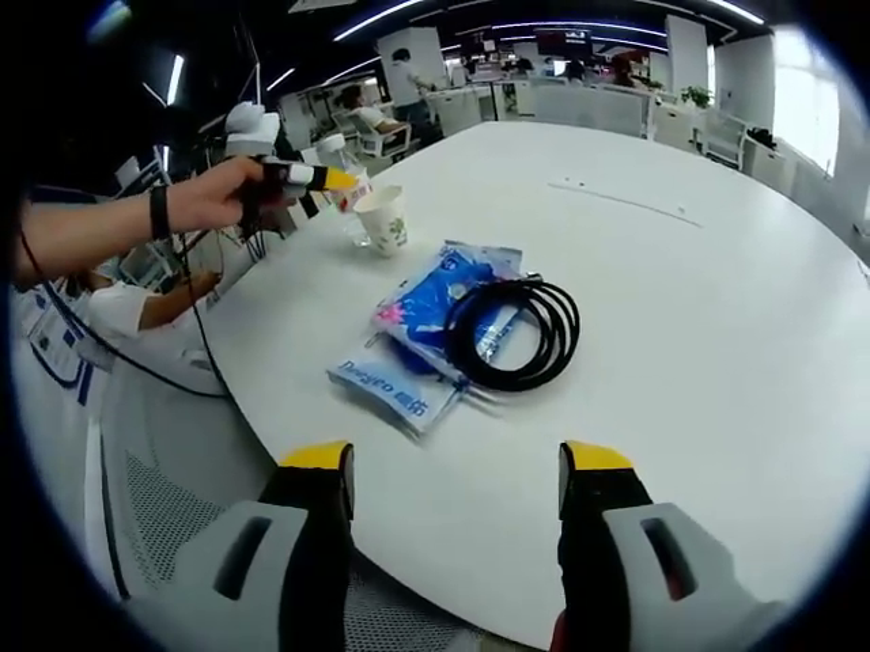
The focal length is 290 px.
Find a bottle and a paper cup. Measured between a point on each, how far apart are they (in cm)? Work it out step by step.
Bottle: pixel (333, 152), depth ≈ 31.3 cm
Paper cup: pixel (378, 209), depth ≈ 32.0 cm
Difference across the image ≈ 11.2 cm
Depth difference = 32.0 − 31.3 = 0.7 cm
Straight-line distance = √(difference across the image² + depth difference²) = √(11.2² + 0.7²) = 11.2 cm
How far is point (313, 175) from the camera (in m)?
0.29
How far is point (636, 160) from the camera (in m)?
0.52
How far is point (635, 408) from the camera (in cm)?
18.6
